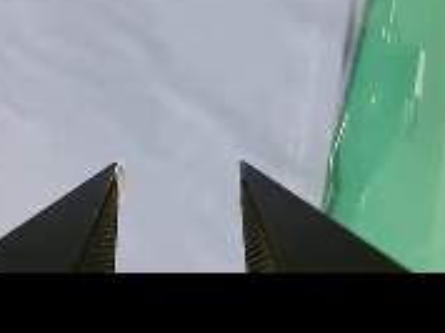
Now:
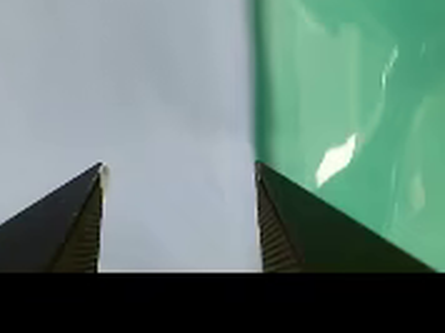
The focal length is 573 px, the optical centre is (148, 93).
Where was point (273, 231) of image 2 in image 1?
on the gripper
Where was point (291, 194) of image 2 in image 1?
on the gripper
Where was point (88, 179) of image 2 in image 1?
on the gripper
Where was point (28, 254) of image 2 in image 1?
on the gripper
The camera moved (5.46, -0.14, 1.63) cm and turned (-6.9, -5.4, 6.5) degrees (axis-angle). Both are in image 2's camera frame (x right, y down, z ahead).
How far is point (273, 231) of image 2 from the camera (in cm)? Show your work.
Same point in image 1: it moves with the camera, so can't triangulate
Estimated depth ~ 15.3 cm
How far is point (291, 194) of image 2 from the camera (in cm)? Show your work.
Same point in image 1: it moves with the camera, so can't triangulate
Estimated depth ~ 14.6 cm
